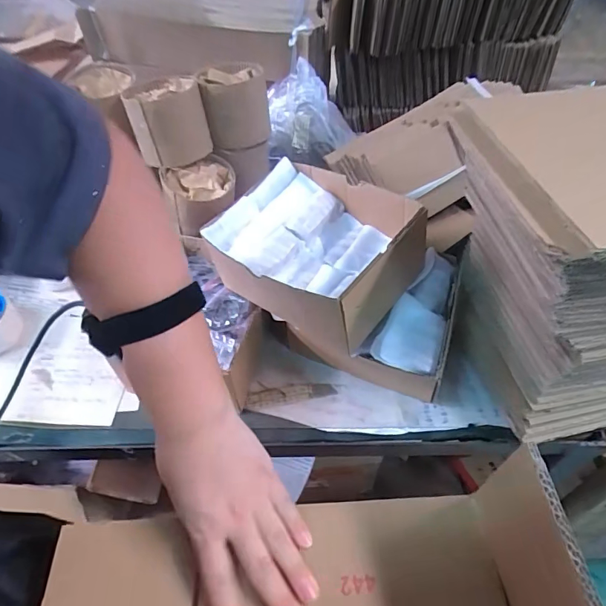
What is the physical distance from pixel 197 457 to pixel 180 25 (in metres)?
0.701

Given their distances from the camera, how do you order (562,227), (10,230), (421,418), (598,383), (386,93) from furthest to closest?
(386,93)
(421,418)
(598,383)
(562,227)
(10,230)

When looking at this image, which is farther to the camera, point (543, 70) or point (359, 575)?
point (543, 70)

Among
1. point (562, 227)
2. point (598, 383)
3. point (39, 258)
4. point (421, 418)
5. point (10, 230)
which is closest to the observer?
point (10, 230)

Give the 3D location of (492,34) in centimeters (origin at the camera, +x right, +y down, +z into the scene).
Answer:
(30.8, -43.6, 71.8)

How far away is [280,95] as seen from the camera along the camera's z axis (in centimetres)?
68.3

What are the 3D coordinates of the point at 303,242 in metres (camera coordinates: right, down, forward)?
(0.000, -0.068, 0.498)

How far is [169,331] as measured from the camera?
0.296 meters

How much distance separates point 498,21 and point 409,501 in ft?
2.409

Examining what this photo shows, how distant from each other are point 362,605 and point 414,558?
5.0cm

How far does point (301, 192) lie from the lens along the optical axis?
52.8cm

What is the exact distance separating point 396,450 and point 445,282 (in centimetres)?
20.4

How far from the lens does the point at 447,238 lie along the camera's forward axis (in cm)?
54.6

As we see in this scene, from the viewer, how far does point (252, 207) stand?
50.8 centimetres

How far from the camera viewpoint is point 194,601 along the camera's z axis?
1.046 ft

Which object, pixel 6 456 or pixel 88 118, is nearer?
pixel 88 118

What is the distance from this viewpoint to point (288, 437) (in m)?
0.503

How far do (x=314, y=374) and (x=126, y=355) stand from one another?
0.964ft

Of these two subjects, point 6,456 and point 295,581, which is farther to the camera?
point 6,456

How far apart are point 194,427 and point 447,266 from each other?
343 mm

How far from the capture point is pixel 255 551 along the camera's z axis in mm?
319

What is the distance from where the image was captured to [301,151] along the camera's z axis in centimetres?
69.3

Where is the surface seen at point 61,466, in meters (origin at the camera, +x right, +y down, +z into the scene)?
(-0.438, 0.295, 0.800)
